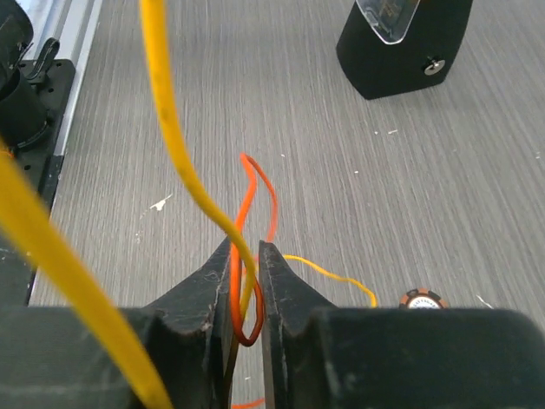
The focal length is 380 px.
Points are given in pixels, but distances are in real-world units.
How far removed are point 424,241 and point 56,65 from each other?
16.93 inches

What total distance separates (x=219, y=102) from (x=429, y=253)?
0.848 feet

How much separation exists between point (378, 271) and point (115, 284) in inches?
8.67

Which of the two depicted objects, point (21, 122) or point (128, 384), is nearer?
point (128, 384)

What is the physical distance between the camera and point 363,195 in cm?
35.6

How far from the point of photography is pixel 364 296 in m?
0.31

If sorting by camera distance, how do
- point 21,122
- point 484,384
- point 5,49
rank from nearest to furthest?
point 484,384
point 5,49
point 21,122

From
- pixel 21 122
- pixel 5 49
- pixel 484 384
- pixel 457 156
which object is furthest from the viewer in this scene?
pixel 457 156

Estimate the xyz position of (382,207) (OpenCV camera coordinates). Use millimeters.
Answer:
(101, 3, 351)

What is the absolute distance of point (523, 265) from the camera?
0.33 meters

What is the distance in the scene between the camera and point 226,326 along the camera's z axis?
10.3 centimetres

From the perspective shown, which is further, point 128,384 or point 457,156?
point 457,156

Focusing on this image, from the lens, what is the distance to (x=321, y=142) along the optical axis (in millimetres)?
385

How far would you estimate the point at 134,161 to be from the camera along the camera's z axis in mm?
364

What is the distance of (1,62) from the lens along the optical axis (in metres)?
0.27

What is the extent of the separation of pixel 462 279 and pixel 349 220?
0.10m

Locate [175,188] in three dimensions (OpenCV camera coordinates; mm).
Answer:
(-91, -15, 350)

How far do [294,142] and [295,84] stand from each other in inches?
3.25

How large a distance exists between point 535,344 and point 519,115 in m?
0.47

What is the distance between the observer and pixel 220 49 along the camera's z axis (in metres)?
0.45

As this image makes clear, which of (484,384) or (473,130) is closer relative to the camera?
(484,384)

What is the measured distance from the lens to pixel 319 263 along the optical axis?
321 millimetres

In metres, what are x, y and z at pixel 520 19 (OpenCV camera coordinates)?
(0.320, -0.239, 0.497)
